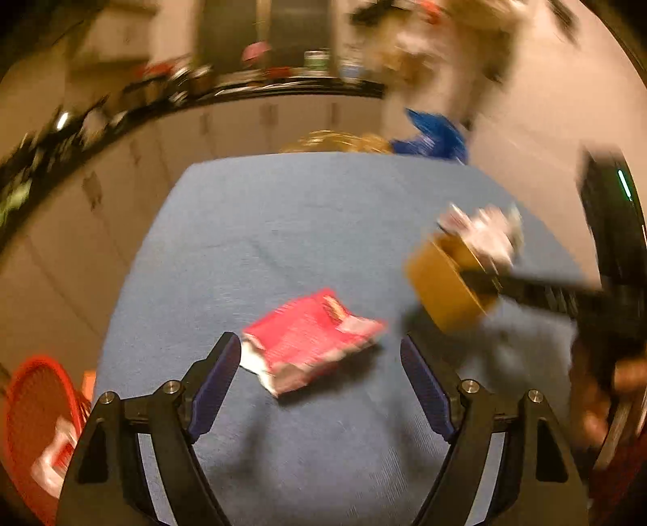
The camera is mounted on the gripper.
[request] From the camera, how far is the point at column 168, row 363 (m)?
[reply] I'd say 0.154 m.
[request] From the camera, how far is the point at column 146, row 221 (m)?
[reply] I'd say 1.112 m.
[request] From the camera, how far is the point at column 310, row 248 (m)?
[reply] I'd say 0.254 m.
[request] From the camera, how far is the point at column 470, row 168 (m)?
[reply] I'd say 0.501 m.
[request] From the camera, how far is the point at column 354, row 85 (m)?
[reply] I'd say 1.361 m.
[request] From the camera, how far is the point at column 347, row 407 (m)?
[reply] I'd say 0.145 m.
